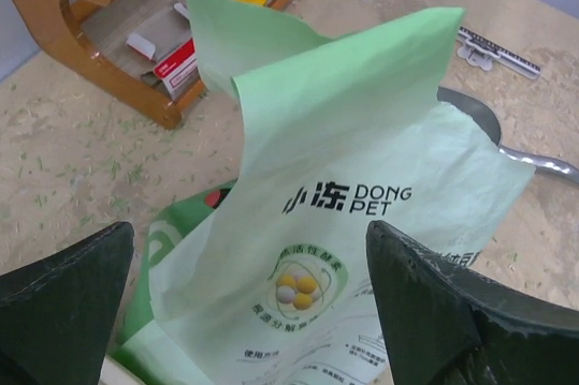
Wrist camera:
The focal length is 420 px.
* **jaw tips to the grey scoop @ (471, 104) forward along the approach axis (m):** 0.257
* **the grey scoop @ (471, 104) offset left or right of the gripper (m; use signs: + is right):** +0.220
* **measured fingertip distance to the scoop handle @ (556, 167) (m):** 0.430
